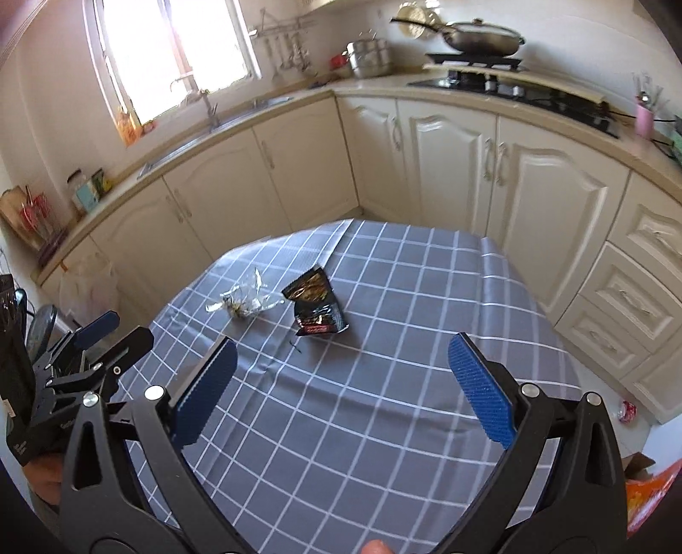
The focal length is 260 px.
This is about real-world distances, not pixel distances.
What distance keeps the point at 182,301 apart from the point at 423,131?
2.899 feet

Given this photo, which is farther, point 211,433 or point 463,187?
point 463,187

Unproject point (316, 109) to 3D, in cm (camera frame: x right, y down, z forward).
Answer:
(-12.2, -71.1, 107.0)

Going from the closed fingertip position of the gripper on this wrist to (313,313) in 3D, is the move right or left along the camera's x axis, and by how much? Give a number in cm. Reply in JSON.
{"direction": "left", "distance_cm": 3.1}

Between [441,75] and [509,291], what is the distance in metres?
1.223

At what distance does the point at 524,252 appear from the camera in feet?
2.399

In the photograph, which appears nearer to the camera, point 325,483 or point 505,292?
point 325,483

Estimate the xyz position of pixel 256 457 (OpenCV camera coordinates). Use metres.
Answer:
(-0.077, 0.173, 0.178)

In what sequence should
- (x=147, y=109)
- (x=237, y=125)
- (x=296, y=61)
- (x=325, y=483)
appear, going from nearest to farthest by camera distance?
(x=325, y=483)
(x=237, y=125)
(x=147, y=109)
(x=296, y=61)

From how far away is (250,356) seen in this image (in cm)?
25.8

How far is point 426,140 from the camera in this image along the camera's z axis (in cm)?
83.8

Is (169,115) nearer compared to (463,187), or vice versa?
(463,187)

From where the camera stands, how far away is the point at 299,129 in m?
1.082

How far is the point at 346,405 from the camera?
203 mm

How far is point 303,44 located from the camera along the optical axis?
4.179 feet

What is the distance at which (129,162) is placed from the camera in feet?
3.563

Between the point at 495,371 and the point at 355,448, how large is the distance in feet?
0.504

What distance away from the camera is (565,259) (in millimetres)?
591

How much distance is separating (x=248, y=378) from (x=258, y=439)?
0.067m

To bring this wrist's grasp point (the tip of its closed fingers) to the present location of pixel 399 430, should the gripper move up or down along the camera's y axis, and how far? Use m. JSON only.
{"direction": "down", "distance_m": 0.098}

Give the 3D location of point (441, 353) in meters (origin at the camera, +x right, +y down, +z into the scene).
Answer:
(0.089, 0.082, 0.217)

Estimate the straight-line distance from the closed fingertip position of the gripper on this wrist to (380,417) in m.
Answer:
0.113

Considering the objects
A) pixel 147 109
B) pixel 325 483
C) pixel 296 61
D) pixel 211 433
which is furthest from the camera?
pixel 296 61

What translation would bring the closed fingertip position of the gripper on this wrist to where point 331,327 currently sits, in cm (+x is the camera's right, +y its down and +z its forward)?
(-1.2, 2.6, 12.5)

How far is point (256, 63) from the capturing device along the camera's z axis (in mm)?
1224

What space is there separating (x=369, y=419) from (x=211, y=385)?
0.505ft

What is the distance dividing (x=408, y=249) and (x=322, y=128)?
41.39 inches
